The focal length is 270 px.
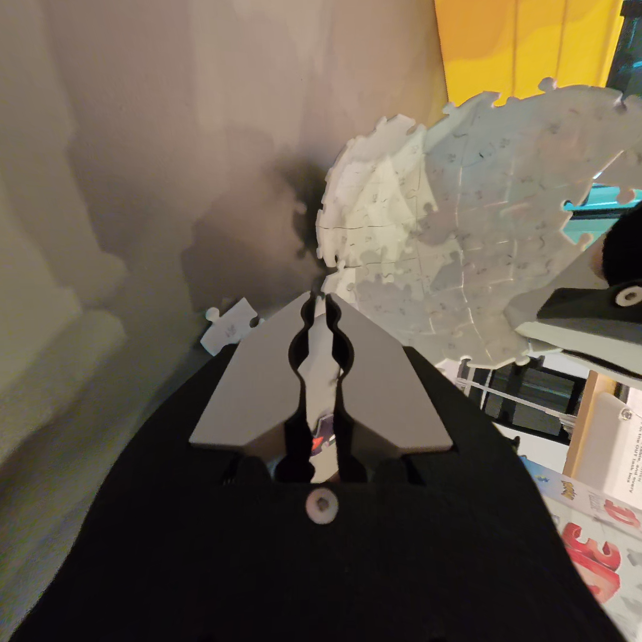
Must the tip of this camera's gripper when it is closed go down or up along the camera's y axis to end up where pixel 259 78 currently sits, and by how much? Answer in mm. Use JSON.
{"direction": "up", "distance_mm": 85}

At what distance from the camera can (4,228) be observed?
0.224ft

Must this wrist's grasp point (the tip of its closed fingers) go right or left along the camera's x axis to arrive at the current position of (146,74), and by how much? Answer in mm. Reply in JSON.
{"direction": "left", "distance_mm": 54}

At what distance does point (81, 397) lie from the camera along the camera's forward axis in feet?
0.284

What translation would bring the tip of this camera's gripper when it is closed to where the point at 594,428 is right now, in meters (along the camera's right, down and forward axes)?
(0.274, 0.122, 0.117)

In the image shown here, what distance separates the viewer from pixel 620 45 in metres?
0.804

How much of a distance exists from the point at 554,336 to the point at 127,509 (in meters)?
0.146

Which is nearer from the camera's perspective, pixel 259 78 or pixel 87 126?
pixel 87 126

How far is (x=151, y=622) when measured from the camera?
0.122 feet

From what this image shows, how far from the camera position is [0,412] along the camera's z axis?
7.4 centimetres

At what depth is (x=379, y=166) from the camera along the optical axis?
0.455ft

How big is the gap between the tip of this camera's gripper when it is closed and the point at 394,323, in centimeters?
5.0

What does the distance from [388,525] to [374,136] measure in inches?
5.75

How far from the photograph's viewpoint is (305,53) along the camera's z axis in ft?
0.406

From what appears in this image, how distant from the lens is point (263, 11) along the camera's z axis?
0.106 meters

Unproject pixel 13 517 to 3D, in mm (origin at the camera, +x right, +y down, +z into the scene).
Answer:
(-91, 58, 80)

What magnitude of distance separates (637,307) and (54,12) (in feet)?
0.536

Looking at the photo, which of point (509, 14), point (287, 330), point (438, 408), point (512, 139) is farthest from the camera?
point (509, 14)

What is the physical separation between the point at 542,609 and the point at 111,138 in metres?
0.140

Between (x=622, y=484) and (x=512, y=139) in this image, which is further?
(x=622, y=484)

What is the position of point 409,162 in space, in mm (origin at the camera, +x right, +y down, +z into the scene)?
(47, -84, 143)

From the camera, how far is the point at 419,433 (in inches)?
2.64

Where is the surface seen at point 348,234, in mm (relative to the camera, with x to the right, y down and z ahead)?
(16, -49, 154)

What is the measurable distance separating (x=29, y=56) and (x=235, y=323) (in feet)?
0.303

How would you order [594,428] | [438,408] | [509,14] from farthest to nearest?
[594,428], [509,14], [438,408]

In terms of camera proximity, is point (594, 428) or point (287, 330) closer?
point (287, 330)

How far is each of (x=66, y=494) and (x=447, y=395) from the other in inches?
4.94
